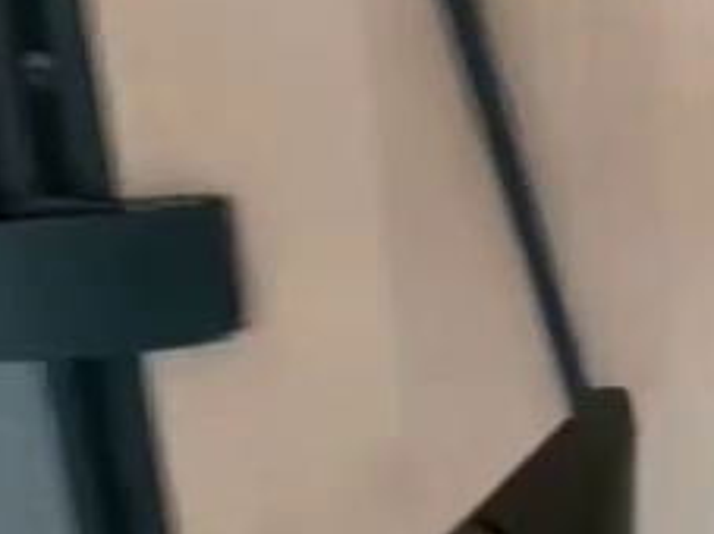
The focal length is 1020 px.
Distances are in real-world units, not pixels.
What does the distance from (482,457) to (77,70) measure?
9.7 centimetres

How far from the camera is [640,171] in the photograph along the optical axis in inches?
6.72

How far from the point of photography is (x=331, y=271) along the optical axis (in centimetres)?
18.6

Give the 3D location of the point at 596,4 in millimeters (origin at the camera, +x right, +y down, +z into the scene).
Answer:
(39, -43, 163)

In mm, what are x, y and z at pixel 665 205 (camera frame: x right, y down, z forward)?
(53, -11, 172)

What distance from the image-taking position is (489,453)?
0.632ft

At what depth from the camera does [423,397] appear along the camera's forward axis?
191mm

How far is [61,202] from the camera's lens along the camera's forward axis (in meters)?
0.185

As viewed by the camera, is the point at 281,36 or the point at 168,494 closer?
the point at 281,36

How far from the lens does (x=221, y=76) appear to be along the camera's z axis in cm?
17.7

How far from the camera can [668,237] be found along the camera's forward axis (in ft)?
0.569

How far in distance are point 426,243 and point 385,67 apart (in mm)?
31

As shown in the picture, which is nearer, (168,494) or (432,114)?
(432,114)

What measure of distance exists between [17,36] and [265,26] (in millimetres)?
40

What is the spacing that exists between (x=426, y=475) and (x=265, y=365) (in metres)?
0.036

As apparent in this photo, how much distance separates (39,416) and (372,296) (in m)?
0.066

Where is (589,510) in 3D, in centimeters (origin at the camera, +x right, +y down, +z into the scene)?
(1.7, 1.8, 7.4)

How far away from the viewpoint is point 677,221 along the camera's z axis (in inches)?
6.79

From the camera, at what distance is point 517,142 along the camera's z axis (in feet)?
0.560

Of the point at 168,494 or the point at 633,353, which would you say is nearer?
the point at 633,353

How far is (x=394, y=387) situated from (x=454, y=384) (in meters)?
0.011
